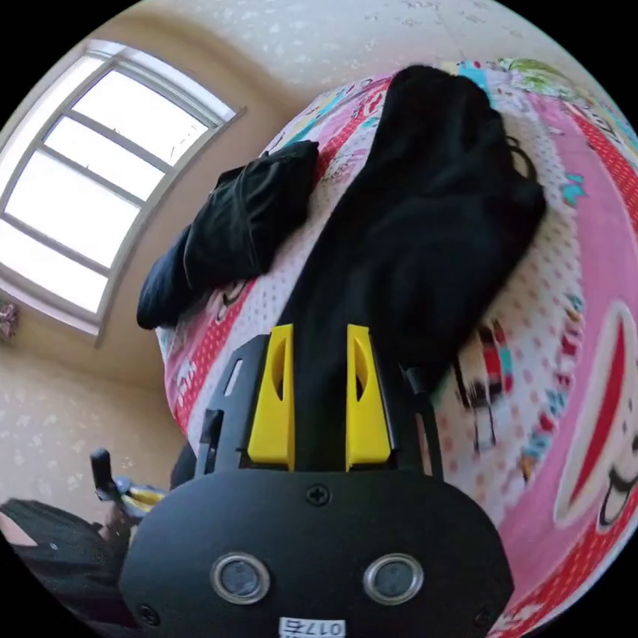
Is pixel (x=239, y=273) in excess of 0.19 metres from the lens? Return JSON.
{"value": true}
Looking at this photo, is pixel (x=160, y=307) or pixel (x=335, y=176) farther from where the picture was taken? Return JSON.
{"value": "pixel (x=160, y=307)"}
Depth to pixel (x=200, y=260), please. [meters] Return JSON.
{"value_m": 0.368}
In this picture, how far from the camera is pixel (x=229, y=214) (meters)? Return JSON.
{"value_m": 0.337}
